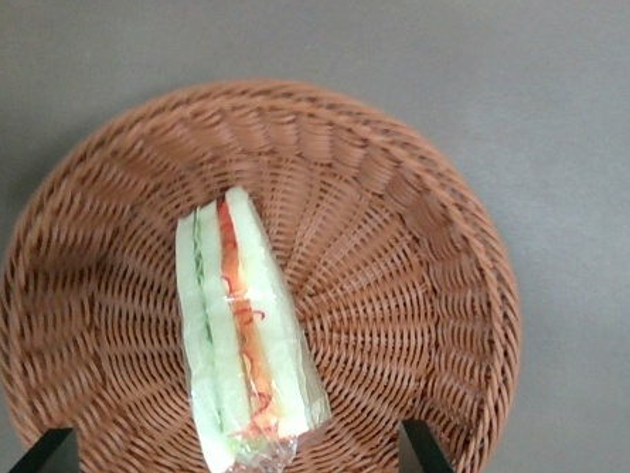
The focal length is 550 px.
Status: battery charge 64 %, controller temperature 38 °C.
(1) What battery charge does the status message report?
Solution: 64 %
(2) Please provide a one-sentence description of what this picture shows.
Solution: The picture shows a clear-wrapped sandwich with white bread and red and green filling lying in a round, reddish-brown wicker basket on a plain grey surface, with two dark gripper tips at the lower edge.
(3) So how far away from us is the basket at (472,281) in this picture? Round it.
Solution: It's 31 cm away.
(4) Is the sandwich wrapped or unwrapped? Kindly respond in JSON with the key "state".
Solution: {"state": "wrapped"}
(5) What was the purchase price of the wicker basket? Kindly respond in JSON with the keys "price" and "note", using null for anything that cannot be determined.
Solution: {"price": null, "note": "The price cannot be determined from the photo."}
